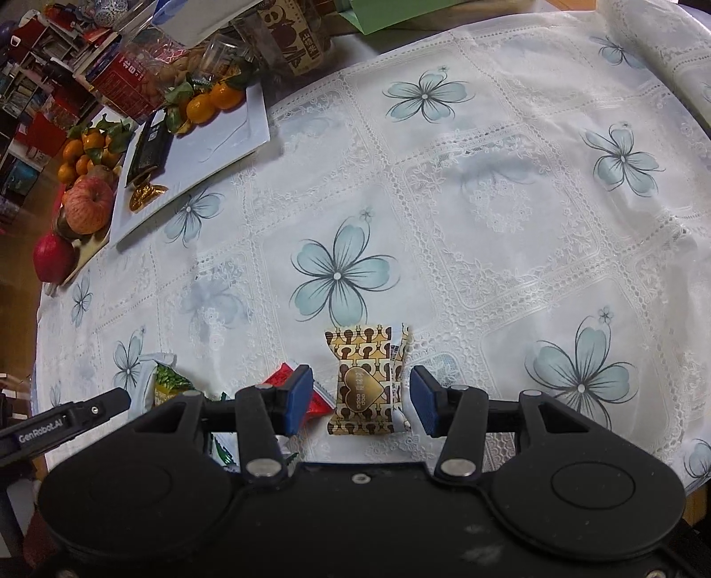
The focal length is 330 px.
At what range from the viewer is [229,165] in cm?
30.2

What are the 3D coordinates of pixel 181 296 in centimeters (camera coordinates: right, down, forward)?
(-17.1, 0.3, 27.8)

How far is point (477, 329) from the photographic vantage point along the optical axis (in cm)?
19.8

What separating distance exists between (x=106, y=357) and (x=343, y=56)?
17.54 inches

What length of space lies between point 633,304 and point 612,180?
9.7 centimetres

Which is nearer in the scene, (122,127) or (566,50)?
(566,50)

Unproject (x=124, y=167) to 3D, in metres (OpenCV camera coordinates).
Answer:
(-0.348, -0.182, 0.365)

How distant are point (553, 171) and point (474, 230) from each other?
0.271 feet

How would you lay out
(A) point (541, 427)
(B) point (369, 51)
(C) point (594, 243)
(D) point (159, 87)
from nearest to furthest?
(A) point (541, 427) → (C) point (594, 243) → (B) point (369, 51) → (D) point (159, 87)

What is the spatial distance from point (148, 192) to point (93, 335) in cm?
19.3

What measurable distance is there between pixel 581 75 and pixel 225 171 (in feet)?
1.227

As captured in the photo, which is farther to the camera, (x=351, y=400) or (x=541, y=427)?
(x=351, y=400)

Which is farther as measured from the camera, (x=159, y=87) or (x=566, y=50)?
(x=159, y=87)

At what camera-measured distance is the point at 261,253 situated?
26.2 cm

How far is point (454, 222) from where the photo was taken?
0.725 feet

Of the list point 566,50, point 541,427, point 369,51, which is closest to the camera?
point 541,427

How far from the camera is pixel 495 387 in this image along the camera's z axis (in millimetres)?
186

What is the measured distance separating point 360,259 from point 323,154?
109 millimetres

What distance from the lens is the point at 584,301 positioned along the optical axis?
181 millimetres

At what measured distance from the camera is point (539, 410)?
7.7cm

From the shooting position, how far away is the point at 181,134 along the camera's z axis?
1.170ft

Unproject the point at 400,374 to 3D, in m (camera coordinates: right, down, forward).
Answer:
(0.023, 0.051, 0.203)

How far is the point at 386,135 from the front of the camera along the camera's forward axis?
0.258m
